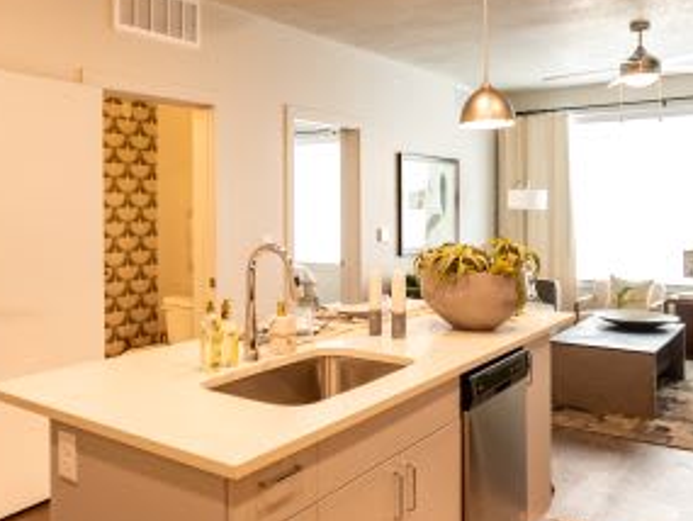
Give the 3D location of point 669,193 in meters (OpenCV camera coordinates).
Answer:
(3.07, -0.65, 7.36)

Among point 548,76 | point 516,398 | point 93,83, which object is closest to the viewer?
point 516,398

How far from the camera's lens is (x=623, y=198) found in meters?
7.55

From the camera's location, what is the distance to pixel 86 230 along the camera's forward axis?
10.5 ft

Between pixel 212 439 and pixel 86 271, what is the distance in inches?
81.5

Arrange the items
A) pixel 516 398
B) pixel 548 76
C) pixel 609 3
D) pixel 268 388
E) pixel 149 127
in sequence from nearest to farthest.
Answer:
pixel 268 388 < pixel 516 398 < pixel 609 3 < pixel 149 127 < pixel 548 76

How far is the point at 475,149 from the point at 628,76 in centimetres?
297

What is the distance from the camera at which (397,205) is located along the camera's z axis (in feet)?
19.9

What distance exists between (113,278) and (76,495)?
361 cm

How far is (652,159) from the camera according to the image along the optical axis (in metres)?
7.42

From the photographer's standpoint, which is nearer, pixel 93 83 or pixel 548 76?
pixel 93 83

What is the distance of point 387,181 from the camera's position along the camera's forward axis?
5.92m

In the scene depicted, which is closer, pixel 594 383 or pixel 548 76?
pixel 594 383

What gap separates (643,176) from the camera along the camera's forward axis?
7.46 m

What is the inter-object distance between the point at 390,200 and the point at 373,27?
1600mm

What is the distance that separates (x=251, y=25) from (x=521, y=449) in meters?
2.94

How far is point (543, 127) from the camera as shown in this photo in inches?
306

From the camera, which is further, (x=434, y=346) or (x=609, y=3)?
(x=609, y=3)

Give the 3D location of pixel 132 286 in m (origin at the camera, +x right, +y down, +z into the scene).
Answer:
(-1.66, 0.20, 5.20)

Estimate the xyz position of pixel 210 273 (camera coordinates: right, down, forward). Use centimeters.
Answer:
(-80, 8, 399)

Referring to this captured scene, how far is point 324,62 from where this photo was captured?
16.5 feet

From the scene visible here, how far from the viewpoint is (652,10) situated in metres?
4.68

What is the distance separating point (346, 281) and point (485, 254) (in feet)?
9.54
